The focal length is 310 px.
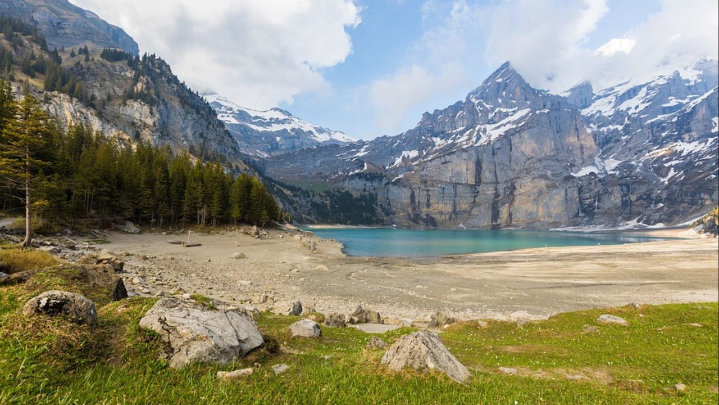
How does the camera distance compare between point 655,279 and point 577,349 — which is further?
point 655,279

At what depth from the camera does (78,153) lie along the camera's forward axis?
254 ft

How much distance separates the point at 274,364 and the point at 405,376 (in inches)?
133

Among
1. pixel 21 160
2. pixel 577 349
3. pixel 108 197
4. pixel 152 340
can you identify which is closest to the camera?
pixel 152 340

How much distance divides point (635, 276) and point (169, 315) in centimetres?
5904

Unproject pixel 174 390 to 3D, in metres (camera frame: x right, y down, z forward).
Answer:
(-3.30, 3.34, 5.44)

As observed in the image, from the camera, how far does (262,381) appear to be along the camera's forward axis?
21.0 feet

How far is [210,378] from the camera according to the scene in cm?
608

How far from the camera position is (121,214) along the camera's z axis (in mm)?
64688

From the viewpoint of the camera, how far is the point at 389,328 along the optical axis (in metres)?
18.1

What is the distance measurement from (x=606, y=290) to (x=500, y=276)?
11.7 metres

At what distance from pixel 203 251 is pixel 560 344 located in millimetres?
47809

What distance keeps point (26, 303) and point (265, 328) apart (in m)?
8.01

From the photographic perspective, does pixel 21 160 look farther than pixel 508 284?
No

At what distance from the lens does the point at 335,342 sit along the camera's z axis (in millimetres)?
12438

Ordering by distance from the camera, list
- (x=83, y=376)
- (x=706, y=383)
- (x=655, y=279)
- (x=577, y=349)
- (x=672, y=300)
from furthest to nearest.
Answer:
1. (x=655, y=279)
2. (x=672, y=300)
3. (x=577, y=349)
4. (x=706, y=383)
5. (x=83, y=376)

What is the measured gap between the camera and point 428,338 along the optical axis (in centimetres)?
856

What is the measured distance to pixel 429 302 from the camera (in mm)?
28953

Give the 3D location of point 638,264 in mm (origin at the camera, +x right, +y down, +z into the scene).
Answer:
(51737, 11387, 56500)

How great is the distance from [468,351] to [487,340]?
110 inches

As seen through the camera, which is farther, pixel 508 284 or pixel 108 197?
pixel 108 197

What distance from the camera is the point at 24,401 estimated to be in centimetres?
419

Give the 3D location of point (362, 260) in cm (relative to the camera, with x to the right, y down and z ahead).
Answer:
(55, 1044, 5481)
